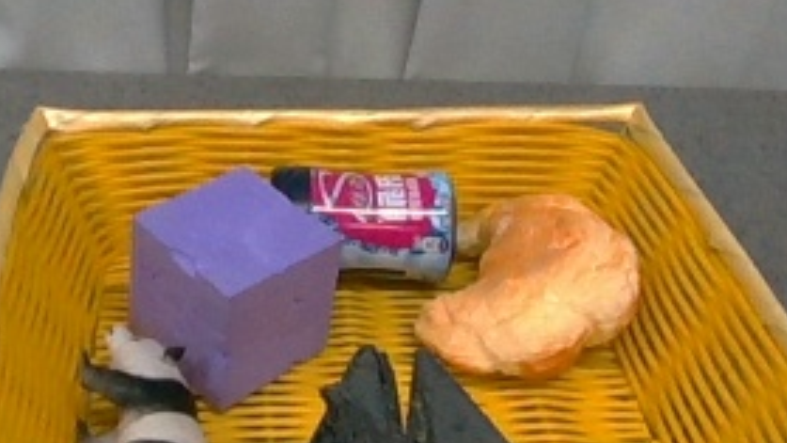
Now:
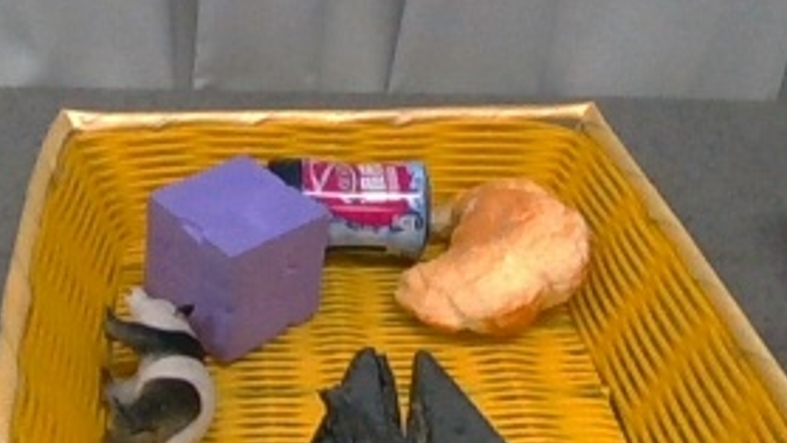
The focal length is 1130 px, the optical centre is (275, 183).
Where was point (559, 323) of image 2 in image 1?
[602, 361]
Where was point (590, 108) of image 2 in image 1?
[638, 110]
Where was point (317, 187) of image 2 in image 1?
[327, 202]
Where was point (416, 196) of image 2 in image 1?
[440, 213]
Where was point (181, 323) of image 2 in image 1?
[170, 368]
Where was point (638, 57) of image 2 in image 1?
[682, 43]
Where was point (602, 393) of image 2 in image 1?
out of view
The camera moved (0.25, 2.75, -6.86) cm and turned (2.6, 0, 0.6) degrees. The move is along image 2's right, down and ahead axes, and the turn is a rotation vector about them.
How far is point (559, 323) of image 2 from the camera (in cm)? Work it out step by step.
Match in image 1: (602, 361)
Lens distortion: small
Corrected for the turn = (602, 361) rotated by (-2.6, 0, -0.6) degrees = (607, 410)
Parallax in y = 410 − 323 = 87 px
Pixels from centre = 410 − 183 = 227 px
Depth = (focal length × move down − pixels from centre × move ahead) / parallax = (1130 × 2.75 − 227 × (-6.86)) / 87 = (3107.5 − (-1557.22)) / 87 = 4664.72 / 87 = 53.6 cm
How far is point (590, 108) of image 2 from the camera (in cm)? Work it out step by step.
Match in image 1: (638, 110)
Lens distortion: small
Corrected for the turn = (638, 110) rotated by (-2.6, 0, -0.6) degrees = (637, 158)
Parallax in y = 158 − 108 = 50 px
Pixels from centre = 158 − 183 = -25 px
Depth = (focal length × move down − pixels from centre × move ahead) / parallax = (1130 × 2.75 − (-25) × (-6.86)) / 50 = (3107.5 − 171.5) / 50 = 2936 / 50 = 58.7 cm
